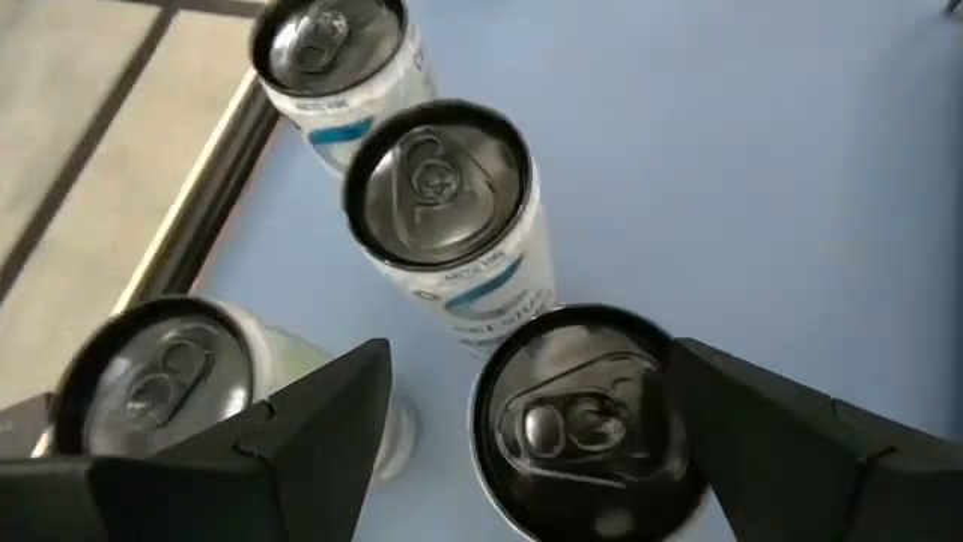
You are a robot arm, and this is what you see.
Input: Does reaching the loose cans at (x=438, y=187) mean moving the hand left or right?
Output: Left, that's it.
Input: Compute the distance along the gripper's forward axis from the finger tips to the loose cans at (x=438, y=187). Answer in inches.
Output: About 1.7 in along the axis.
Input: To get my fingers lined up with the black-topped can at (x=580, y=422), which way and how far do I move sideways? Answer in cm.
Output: Best guess: 1.1 cm to the right.
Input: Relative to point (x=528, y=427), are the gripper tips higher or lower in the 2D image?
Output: In the 2D image, the gripper tips appear higher than point (x=528, y=427).
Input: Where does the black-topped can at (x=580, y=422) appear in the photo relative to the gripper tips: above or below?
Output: The black-topped can at (x=580, y=422) appears below the gripper tips in the photo.
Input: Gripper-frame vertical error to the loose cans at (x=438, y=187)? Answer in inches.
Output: The gripper should go 1.2 in up.
